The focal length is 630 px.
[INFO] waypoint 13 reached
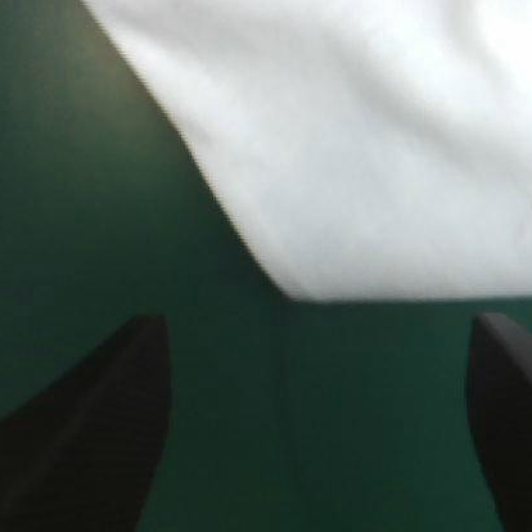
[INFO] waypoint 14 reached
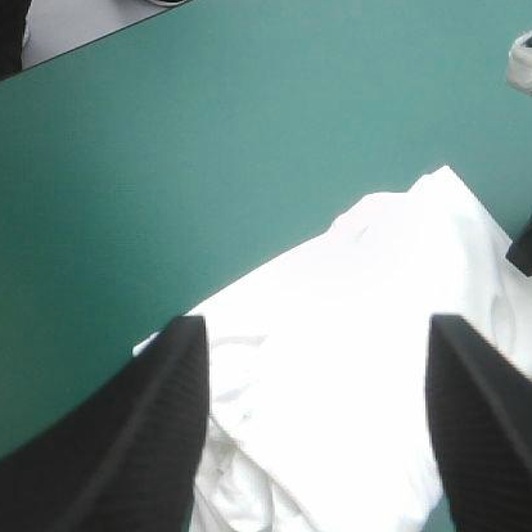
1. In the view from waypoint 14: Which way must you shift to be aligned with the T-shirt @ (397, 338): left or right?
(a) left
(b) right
b
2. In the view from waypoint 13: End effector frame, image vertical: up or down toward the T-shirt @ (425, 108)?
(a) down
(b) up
b
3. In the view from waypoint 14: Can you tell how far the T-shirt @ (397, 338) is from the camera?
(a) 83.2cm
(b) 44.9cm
b
